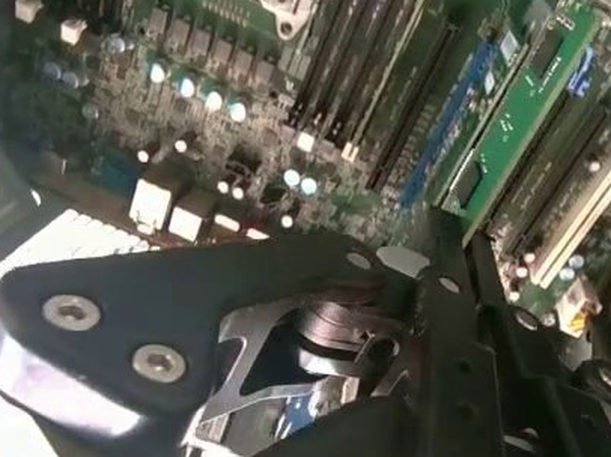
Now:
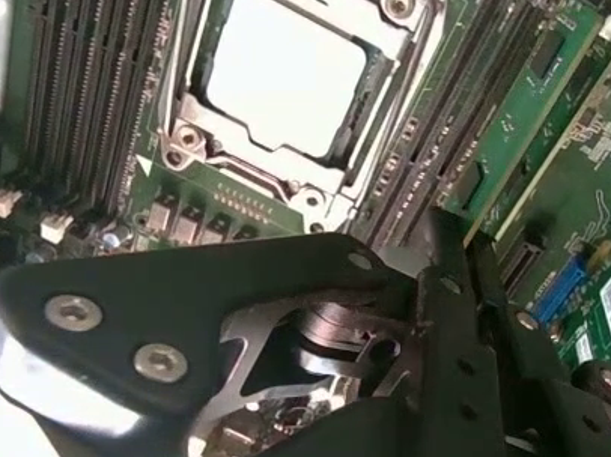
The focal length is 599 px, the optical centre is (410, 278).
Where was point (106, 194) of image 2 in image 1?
[112, 6]
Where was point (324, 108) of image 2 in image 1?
out of view
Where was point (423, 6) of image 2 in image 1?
out of view
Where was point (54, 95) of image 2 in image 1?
out of view
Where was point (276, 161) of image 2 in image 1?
out of view
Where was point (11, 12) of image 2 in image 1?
out of view
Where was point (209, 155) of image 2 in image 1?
out of view
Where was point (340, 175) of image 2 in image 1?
out of view
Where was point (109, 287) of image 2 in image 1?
on the gripper
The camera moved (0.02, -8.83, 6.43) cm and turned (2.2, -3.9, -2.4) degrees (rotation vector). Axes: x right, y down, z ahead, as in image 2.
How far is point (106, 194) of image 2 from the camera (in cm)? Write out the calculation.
Same point in image 1: (112, 6)
Lens distortion: small
Without the rotation = (112, 6) rotated by (-2.2, 3.9, 2.4) degrees = (176, 30)
Parallax in y = 30 - 194 = -164 px
Pixels from centre = 30 - 278 = -248 px
Depth = (focal length · move down - pixels from centre · move ahead) / parallax = (599 · (-8.83) - (-248) · 6.43) / (-164) = (-5289.17 - (-1594.64)) / (-164) = -3694.53 / (-164) = 22.5 cm
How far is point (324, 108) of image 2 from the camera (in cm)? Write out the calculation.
Same point in image 1: out of view, so can't triangulate
Estimated depth ≈ 18.7 cm
